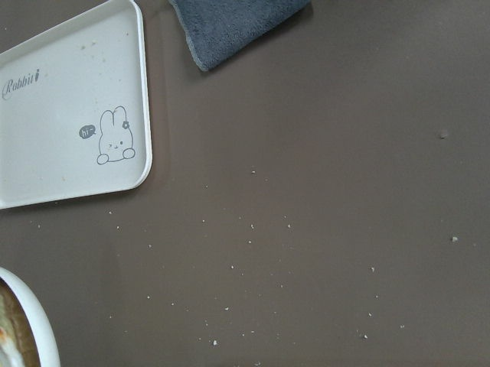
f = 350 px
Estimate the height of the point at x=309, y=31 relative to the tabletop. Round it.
0 cm.

